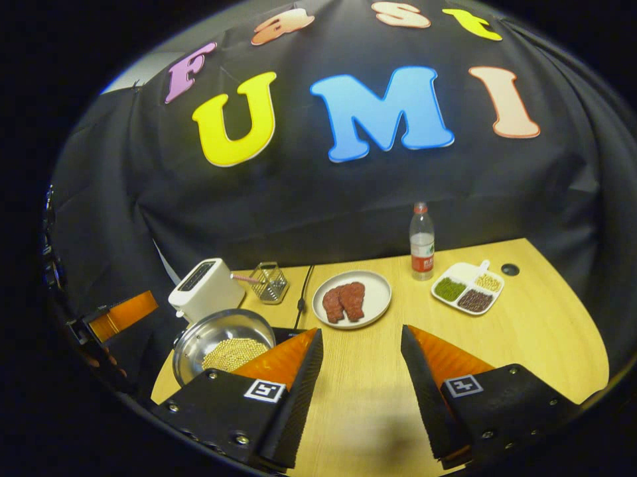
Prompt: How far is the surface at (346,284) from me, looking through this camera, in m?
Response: 0.548 metres

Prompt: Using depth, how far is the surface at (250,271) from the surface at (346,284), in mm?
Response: 407 millimetres

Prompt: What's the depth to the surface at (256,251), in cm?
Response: 74.7 centimetres

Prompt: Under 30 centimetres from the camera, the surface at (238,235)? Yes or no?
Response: no

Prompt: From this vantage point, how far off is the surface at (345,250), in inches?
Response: 26.9 inches

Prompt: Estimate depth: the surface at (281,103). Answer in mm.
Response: 476 millimetres

